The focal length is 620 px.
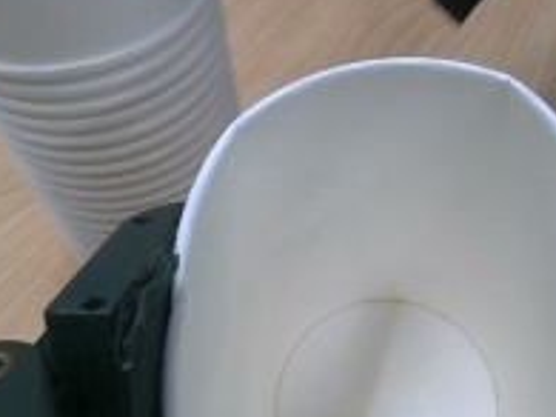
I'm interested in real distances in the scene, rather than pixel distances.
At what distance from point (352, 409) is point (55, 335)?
0.074m

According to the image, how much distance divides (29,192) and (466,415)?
0.659 feet

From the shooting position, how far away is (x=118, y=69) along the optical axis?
0.505 feet

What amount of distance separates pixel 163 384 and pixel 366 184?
56mm

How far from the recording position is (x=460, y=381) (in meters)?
0.127

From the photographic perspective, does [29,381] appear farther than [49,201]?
No

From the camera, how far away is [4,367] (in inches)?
2.90

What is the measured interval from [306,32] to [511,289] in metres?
0.225

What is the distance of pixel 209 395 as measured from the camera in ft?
0.310

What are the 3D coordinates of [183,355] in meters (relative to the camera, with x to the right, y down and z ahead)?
(-0.013, 0.021, 0.088)

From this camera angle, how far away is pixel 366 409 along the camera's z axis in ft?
0.422

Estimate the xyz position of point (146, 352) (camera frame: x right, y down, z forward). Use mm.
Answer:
(-17, 19, 81)

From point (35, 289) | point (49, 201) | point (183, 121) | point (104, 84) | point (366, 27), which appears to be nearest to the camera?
point (104, 84)

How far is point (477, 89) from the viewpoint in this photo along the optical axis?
0.329 feet

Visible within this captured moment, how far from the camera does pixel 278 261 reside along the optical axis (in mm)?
121

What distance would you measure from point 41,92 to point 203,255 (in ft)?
0.272

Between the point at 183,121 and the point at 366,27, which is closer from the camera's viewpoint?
the point at 183,121

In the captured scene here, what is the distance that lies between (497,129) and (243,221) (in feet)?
0.149

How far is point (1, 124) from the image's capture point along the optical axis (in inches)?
6.79

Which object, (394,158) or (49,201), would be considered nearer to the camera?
(394,158)

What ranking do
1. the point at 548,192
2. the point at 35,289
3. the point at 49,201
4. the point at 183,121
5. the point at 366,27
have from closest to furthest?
the point at 548,192
the point at 183,121
the point at 49,201
the point at 35,289
the point at 366,27

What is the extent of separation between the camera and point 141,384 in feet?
0.261

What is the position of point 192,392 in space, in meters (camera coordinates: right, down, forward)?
(-0.012, 0.027, 0.089)
